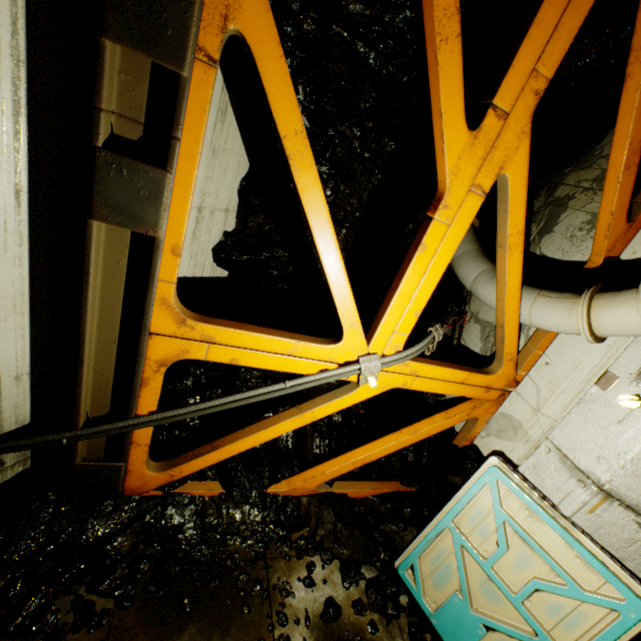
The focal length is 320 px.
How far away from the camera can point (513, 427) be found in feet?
14.6

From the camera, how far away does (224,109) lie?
3297 mm

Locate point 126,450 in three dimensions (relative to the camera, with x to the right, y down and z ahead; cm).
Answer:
(-199, 133, 329)

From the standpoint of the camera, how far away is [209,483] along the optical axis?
4105 mm

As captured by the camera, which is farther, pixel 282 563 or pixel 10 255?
pixel 282 563

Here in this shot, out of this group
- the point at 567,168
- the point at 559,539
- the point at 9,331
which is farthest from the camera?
the point at 567,168

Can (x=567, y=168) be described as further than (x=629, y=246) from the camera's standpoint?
Yes

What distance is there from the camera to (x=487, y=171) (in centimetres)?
280

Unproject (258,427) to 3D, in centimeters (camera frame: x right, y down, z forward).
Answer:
(-72, 125, 377)

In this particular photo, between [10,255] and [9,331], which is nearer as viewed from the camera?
[10,255]

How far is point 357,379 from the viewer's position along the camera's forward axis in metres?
3.66

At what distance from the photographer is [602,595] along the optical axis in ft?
9.43

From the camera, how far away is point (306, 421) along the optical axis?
150 inches

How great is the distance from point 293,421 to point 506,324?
9.09ft

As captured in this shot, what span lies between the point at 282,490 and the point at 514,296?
382 centimetres

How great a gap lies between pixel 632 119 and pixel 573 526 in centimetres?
387

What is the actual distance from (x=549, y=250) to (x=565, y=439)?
2.53 metres

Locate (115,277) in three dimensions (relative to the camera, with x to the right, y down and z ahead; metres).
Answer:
(-1.66, -0.34, 2.60)

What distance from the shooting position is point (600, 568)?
290 cm

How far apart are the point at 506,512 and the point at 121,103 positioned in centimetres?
498

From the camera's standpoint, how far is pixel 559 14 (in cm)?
233

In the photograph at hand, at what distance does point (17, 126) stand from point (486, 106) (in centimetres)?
339

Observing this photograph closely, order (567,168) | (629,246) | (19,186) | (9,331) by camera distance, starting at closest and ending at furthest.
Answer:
1. (19,186)
2. (9,331)
3. (629,246)
4. (567,168)
